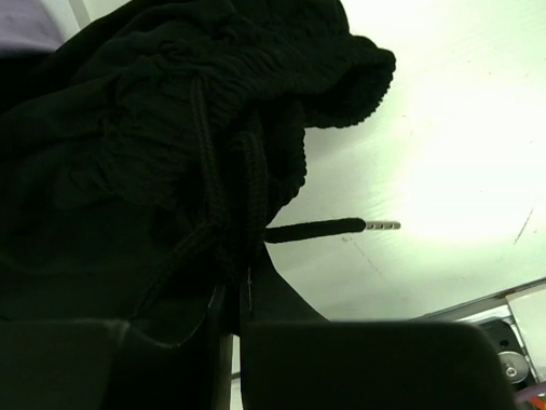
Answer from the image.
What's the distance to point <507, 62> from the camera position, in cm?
28.0 centimetres, roughly.
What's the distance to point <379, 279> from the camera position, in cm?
34.0 centimetres, roughly.
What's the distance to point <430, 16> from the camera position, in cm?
27.7 centimetres, roughly.
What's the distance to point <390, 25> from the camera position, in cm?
28.2 centimetres, roughly.
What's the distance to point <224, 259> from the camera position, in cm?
11.1 centimetres, roughly.
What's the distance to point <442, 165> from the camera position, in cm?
30.6 centimetres, roughly.
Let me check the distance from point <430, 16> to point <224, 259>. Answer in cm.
24.7 centimetres
